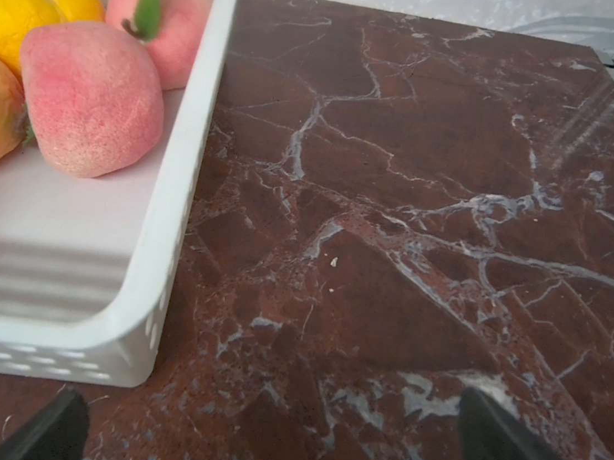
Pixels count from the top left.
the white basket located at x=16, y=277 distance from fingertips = 5.7in
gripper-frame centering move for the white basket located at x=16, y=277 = 4.7in left, then 1.0in down
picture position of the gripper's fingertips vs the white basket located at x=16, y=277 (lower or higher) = lower
